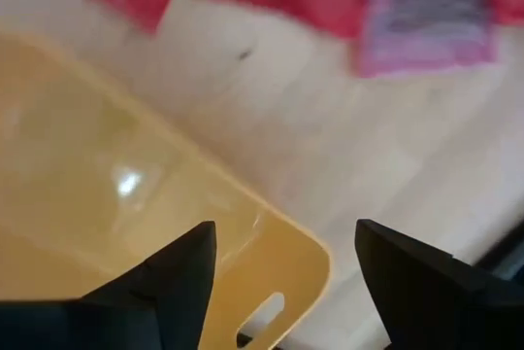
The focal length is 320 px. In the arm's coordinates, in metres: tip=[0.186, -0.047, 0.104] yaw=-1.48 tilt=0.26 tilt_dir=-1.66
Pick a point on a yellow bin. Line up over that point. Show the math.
Yellow bin: pixel (59, 194)
Going straight down, the gripper lands at: (226, 139)
Gap right in the image: about -0.108 m
Gap up in the image: about -0.029 m
Image right, in the arm's axes = (cos(yaw), sin(yaw)) = (cos(-1.48), sin(-1.48)) = (0.091, -0.996)
Image up, in the arm's axes = (-sin(yaw), cos(yaw)) = (0.996, 0.091)
Move = gap right * image right + gap up * image up = -0.108 * (0.091, -0.996) + (-0.029) * (0.996, 0.091) = (-0.039, 0.105) m
Goal = tip + move = (0.186, -0.047) + (-0.039, 0.105) = (0.147, 0.058) m
Distance to move = sqrt((-0.039)^2 + 0.105^2) = 0.112 m
Lined up to begin with (within 0.02 m)? 0.112 >= 0.02, so no
